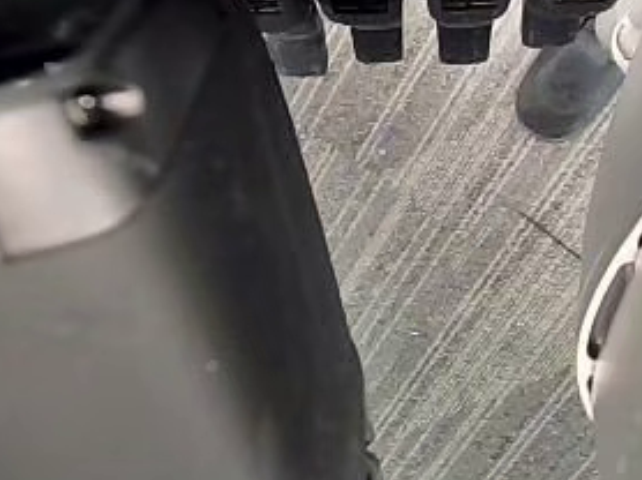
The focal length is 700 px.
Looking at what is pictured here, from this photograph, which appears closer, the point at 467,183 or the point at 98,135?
the point at 98,135

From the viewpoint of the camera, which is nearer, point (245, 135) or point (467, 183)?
point (245, 135)

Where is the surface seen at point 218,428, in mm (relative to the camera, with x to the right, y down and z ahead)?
(-8, 14, 55)

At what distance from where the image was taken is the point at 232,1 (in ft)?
0.205

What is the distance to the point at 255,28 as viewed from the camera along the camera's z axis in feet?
0.220

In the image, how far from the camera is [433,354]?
684 millimetres

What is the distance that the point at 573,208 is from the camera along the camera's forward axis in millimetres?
594

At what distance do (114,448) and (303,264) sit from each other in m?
0.023

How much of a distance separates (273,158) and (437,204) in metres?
0.586

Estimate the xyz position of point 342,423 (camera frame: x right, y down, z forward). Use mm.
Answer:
(2, 19, 76)

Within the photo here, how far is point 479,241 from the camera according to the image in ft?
2.082

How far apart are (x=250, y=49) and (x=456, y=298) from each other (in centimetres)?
61.4

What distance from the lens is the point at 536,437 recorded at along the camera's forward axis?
0.667m

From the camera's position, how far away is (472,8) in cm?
11.6

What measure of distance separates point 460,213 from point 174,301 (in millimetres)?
599

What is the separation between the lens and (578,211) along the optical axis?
1.949 ft

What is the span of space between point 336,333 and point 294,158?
0.020m

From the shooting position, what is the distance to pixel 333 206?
67.8 centimetres

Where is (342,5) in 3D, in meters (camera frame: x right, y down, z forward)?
(0.004, -0.039, 0.113)

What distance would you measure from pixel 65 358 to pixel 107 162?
14mm
